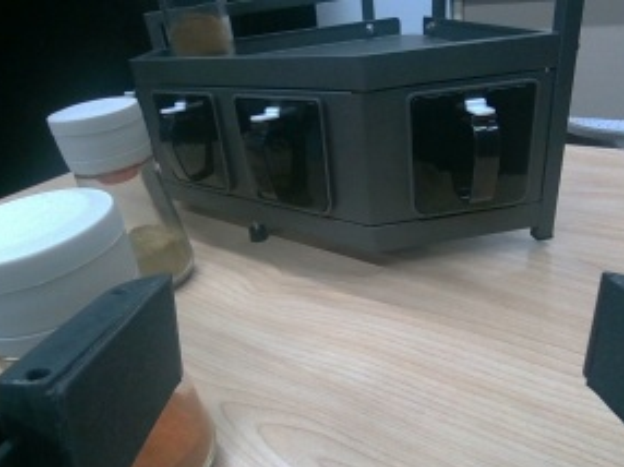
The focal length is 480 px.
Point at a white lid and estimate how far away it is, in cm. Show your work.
Location: (97, 127)
Edge pixels: (59, 149), (142, 122)
Span in the image = sqrt((142 - 59)^2 + (149 - 122)^2) = 87 px
Physical span: about 5.4 cm
Distance = focal length * physical span / span in the image = 480 * 5.4 / 87 = 29.8 cm
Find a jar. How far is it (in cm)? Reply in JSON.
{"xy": [22, 262], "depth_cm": 13.8}
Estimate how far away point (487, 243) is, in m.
0.388
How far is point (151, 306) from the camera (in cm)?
8.6
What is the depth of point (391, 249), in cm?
35.4
